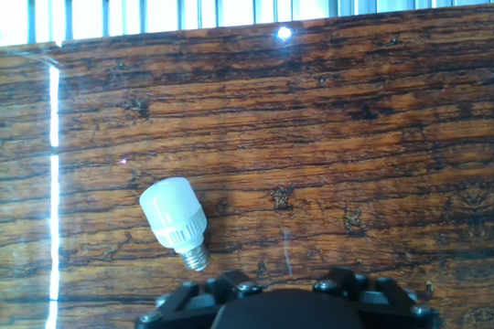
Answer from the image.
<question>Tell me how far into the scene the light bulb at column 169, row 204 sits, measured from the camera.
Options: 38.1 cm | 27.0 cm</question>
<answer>38.1 cm</answer>
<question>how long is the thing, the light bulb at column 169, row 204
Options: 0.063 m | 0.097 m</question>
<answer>0.097 m</answer>
